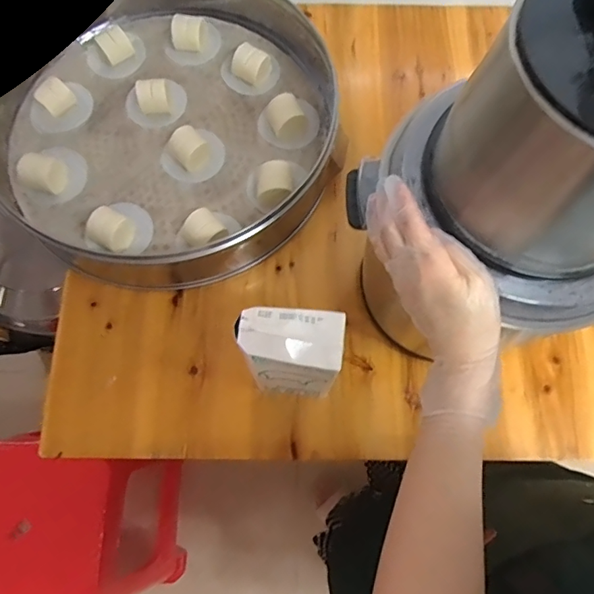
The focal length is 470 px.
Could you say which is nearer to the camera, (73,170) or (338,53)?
(73,170)

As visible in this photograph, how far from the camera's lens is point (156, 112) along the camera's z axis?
0.74 m

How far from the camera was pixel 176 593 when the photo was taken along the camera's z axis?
121.0 cm

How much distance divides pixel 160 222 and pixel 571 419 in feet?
2.08

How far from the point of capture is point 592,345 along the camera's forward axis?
0.66 m

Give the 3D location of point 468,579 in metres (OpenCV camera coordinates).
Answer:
(0.111, 0.183, 0.307)

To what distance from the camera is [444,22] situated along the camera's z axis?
0.84 meters

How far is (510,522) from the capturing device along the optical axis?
43.7 cm

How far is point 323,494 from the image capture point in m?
1.26

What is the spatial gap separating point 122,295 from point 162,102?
0.30 m

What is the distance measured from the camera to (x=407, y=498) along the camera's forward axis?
0.33 meters

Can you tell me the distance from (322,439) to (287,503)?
2.358 ft

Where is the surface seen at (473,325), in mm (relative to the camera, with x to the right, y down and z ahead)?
(131, 21, 354)

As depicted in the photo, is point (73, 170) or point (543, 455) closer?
point (543, 455)

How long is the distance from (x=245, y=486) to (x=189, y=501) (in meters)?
0.14

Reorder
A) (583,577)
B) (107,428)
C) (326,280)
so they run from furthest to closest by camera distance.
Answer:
(326,280) > (107,428) > (583,577)

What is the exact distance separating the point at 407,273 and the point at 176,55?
2.063 ft

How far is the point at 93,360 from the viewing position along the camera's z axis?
642 mm

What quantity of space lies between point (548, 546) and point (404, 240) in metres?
0.27

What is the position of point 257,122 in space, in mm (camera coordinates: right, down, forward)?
(-64, -279, 757)

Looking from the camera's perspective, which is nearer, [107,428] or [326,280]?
[107,428]

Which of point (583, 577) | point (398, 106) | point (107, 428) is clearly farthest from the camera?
point (398, 106)

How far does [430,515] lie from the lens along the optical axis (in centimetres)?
32.0
